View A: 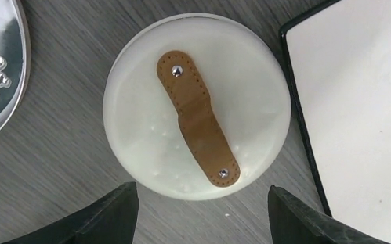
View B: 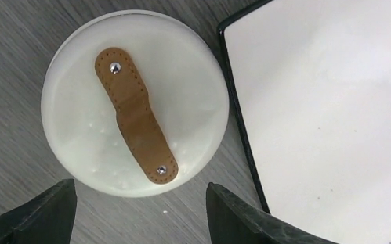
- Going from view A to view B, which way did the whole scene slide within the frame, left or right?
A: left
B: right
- A
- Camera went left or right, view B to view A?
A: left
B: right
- A
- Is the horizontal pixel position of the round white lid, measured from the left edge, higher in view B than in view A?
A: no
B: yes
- A
